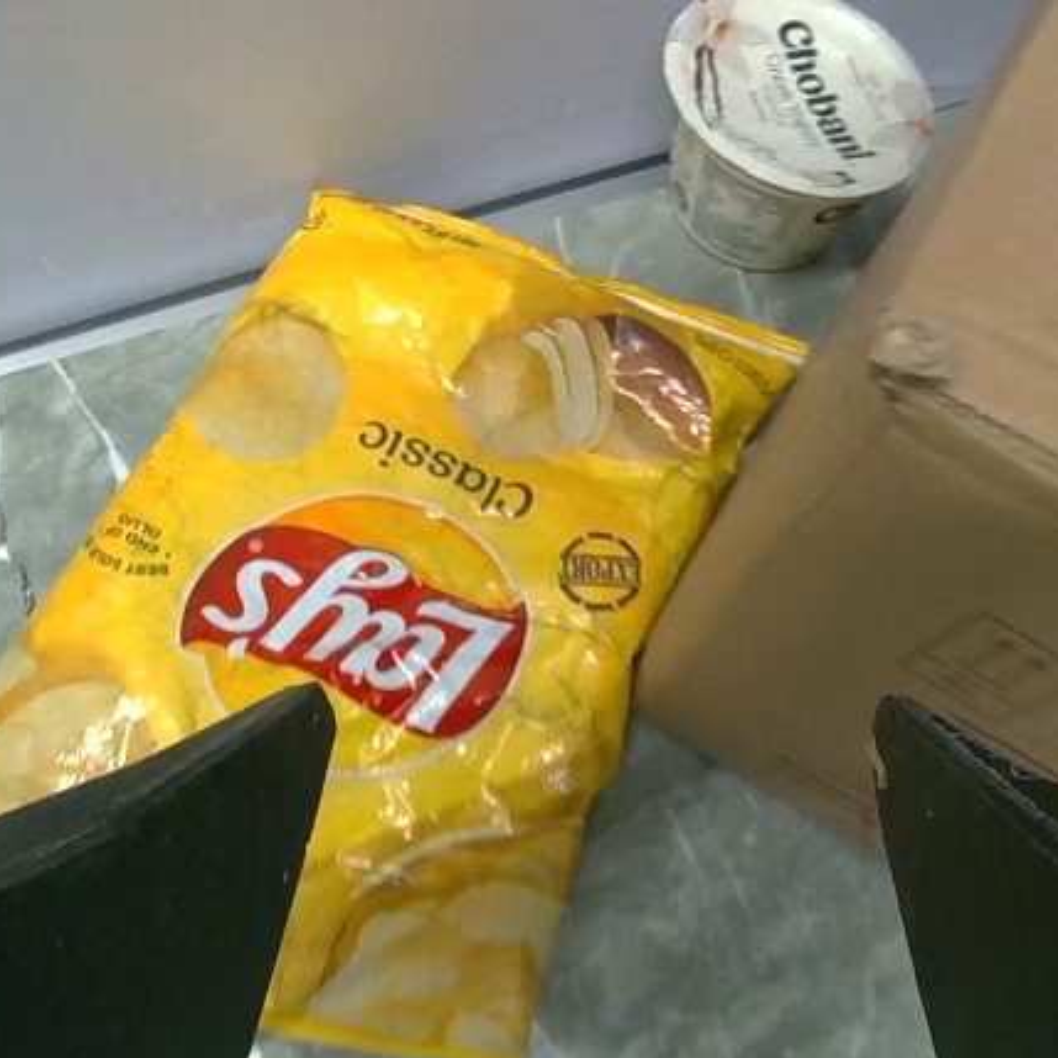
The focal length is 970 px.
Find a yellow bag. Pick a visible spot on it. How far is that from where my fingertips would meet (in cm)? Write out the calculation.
Where the fingertips would meet: pixel (597, 713), depth ≈ 14.9 cm
Yellow bag: pixel (427, 492), depth ≈ 27.7 cm
Ahead = object depth - fingertip depth = 27.7 - 14.9 = 12.8 cm
Right of the fingertips ≈ -5.4 cm
Down from the fingertips ≈ -4.8 cm
Straight-line distance = √(ahead² + right² + down²) = √(12.8² + (-5.4)² + (-4.8)²) = 14.7 cm
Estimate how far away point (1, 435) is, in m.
0.28
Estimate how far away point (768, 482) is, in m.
0.18
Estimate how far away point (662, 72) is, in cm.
34.3
